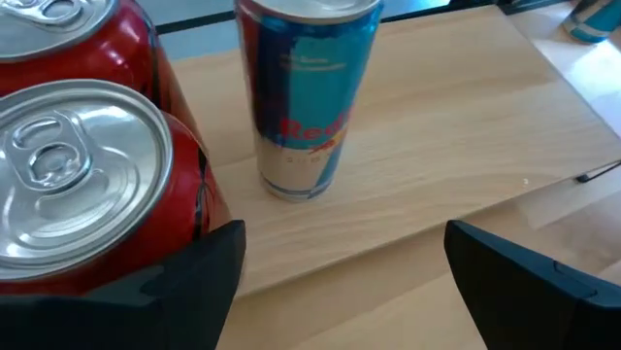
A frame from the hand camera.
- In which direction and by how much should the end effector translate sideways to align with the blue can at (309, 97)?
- left 12 mm
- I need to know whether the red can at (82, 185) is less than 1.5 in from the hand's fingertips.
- no
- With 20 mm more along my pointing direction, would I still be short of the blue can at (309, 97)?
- yes
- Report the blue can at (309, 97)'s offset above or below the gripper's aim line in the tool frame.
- up 43 mm
